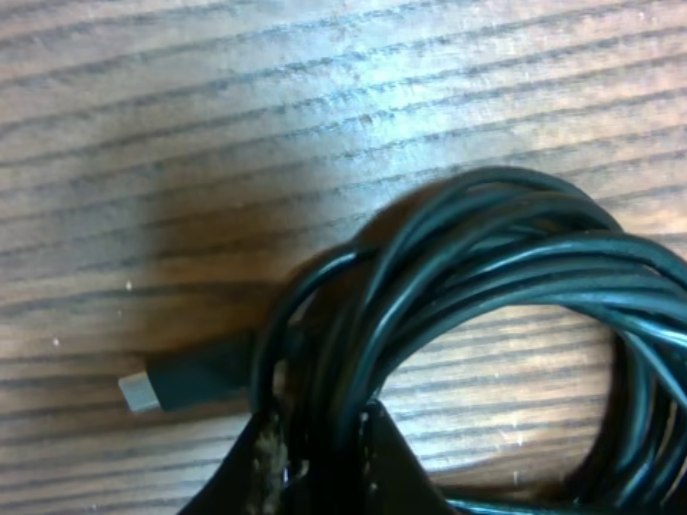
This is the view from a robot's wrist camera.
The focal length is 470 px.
depth of the surface at (349, 66):
9.9 centimetres
the surface at (561, 120) depth (from camera):
10.8 centimetres
the surface at (441, 325) distance from viewpoint:
9.4 centimetres
camera depth of the surface at (584, 29):
10.6 centimetres
the surface at (105, 301) distance to camera:
9.7 centimetres
the surface at (37, 389) range from camera:
9.7 centimetres
